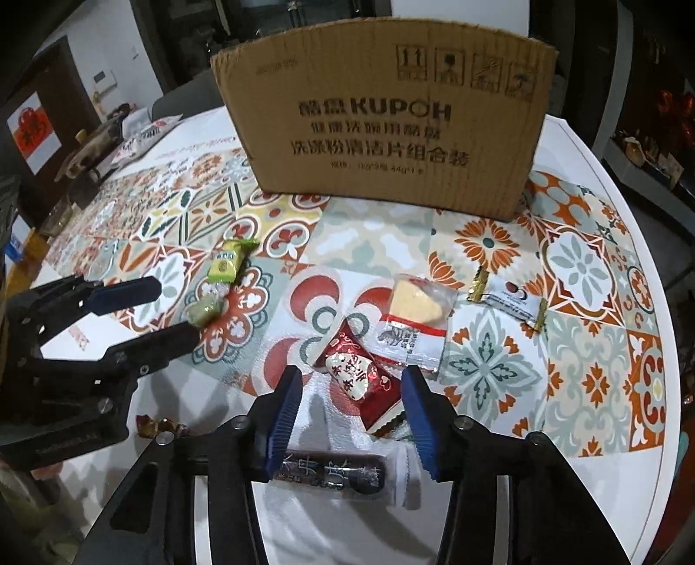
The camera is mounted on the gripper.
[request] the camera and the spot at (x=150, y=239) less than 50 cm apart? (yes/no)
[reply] yes
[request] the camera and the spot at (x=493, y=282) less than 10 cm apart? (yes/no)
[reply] no
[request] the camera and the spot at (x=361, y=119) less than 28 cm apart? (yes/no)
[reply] yes
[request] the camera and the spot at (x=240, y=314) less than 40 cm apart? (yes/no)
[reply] yes
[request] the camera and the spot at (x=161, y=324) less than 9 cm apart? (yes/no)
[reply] no
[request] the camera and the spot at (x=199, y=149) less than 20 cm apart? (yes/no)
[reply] no
